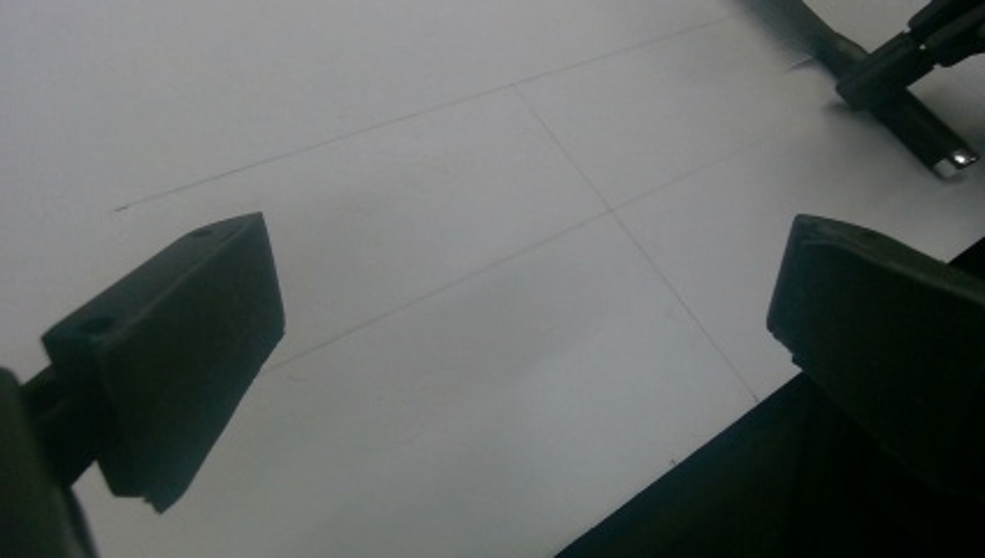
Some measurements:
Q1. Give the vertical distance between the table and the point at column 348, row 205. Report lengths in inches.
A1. 0.0

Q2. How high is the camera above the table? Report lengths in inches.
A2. 7.6

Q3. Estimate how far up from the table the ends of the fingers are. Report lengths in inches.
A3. 4.0

